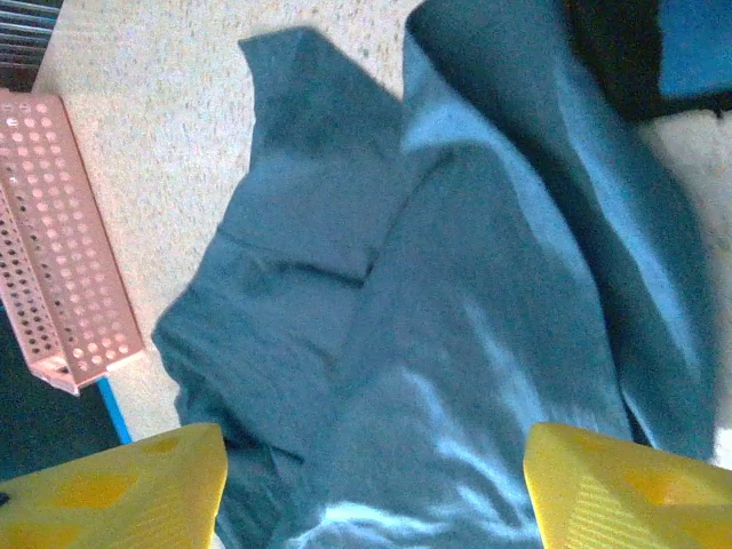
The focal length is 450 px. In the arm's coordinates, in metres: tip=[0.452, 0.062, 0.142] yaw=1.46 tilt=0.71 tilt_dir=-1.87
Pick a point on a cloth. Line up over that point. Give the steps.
Cloth: at (461, 263)
Going straight down, the gripper lands at: (562, 290)
Offset right in the image: about -0.046 m
Offset up in the image: about 0.003 m
Image right, in the arm's axes = (cos(yaw), sin(yaw)) = (cos(1.46), sin(1.46)) = (0.111, 0.994)
Image up, in the arm's axes = (-sin(yaw), cos(yaw)) = (-0.994, 0.111)
Move = offset right * image right + offset up * image up = -0.046 * (0.111, 0.994) + 0.003 * (-0.994, 0.111) = (-0.008, -0.045) m
New position = tip + move = (0.452, 0.062) + (-0.008, -0.045) = (0.444, 0.017) m
Length of the move = sqrt((-0.008)^2 + (-0.045)^2) = 0.046 m
Lined up before moving (within 0.02 m)? 0.046 >= 0.02, so no
